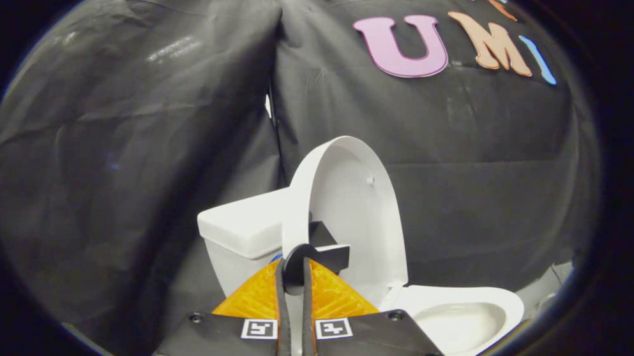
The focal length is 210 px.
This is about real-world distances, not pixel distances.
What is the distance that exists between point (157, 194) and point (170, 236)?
99 millimetres

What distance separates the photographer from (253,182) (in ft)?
1.773

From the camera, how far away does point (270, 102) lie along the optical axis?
0.639 m

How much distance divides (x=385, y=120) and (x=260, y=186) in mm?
428

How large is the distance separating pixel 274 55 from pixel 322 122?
1.120 feet

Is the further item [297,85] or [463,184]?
[297,85]

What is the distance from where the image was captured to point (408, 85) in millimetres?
547

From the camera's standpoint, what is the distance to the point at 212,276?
0.359 m

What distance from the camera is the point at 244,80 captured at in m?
0.502

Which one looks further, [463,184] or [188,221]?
[463,184]

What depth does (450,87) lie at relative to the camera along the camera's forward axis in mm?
497

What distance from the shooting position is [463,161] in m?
0.530

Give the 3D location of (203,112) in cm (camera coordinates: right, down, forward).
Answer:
(-25.1, -17.2, 40.0)

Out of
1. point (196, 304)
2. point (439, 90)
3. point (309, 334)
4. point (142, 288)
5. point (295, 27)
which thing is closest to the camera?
point (309, 334)

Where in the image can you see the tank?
(244,231)

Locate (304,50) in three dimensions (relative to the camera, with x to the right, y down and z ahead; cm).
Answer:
(-3.2, -52.1, 61.3)

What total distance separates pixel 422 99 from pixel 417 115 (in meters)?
0.062

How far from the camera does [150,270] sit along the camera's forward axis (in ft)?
0.860
